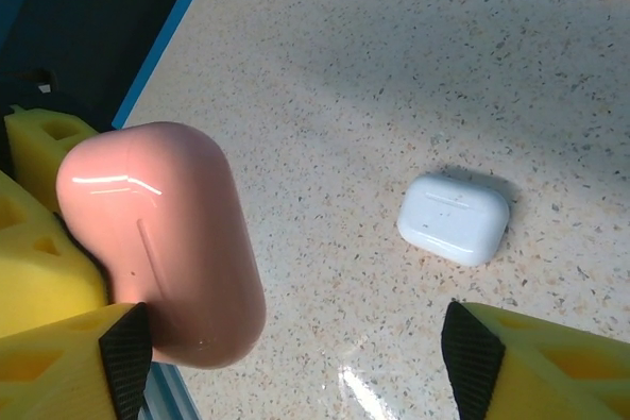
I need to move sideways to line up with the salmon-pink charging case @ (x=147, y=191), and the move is 29 millimetres left.
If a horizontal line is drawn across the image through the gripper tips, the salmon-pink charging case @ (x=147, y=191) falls above it.
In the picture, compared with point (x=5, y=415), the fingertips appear higher.
